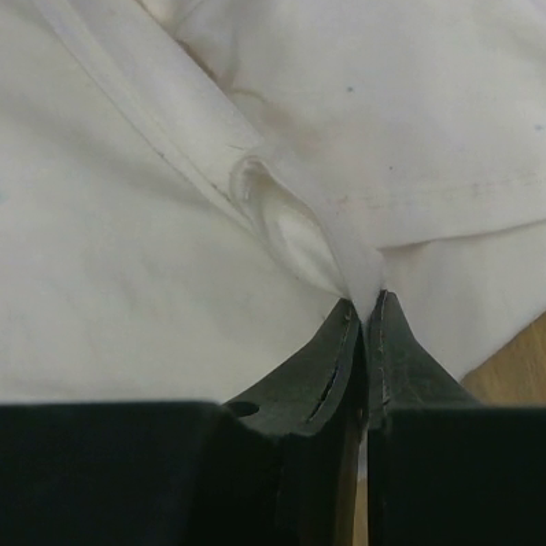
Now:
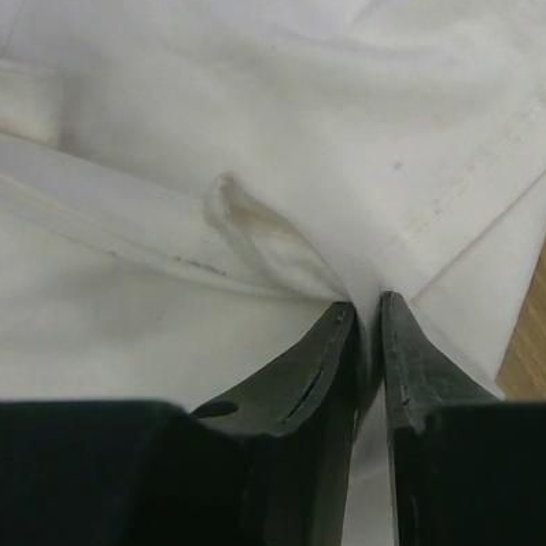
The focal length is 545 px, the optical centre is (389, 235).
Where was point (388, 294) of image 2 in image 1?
on the gripper
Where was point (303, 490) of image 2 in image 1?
on the gripper
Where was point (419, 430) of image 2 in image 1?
on the gripper
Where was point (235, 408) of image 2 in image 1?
on the gripper
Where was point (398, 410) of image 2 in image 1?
on the gripper
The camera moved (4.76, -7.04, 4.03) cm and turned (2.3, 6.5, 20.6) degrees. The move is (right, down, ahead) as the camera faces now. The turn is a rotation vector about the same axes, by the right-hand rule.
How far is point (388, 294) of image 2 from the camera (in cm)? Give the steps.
Same point in image 1: it moves with the camera, so can't triangulate
Estimated depth ≈ 14.6 cm
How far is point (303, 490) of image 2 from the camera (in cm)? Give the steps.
Same point in image 1: it moves with the camera, so can't triangulate
Estimated depth ≈ 6.7 cm
